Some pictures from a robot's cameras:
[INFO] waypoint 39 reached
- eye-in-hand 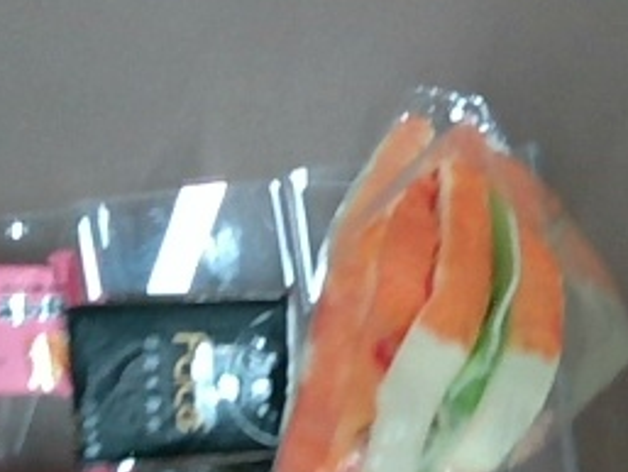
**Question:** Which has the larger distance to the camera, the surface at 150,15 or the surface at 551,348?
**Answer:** The surface at 150,15

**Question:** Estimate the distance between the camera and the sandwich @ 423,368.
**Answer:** 7.4 inches

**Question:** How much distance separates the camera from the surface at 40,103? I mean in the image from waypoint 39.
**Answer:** 17.5 inches

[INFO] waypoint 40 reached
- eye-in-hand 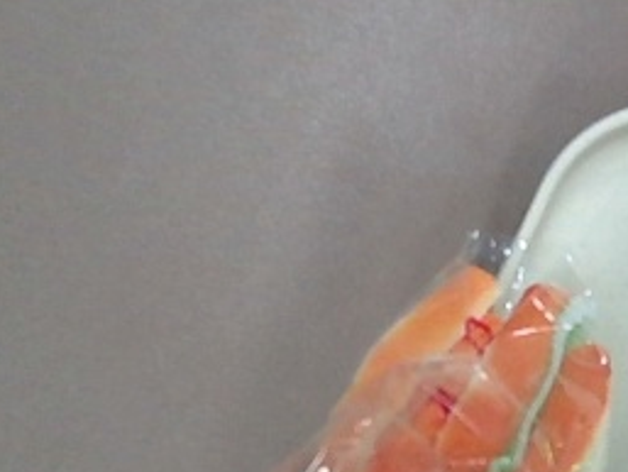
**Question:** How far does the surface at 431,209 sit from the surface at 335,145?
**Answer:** 1.1 inches

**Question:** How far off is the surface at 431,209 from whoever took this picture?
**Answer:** 9.2 inches

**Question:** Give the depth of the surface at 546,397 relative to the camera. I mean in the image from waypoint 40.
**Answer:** 5.8 inches

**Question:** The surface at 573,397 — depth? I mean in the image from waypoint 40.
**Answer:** 5.8 inches

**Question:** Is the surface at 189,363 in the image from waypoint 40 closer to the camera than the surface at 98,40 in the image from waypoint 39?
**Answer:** Yes

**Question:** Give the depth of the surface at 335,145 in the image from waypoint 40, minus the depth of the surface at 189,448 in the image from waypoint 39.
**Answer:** -3.3 inches

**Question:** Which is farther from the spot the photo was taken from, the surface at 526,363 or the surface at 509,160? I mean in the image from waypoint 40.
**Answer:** The surface at 509,160

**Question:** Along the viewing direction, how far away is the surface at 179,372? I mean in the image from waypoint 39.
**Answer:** 12.6 inches

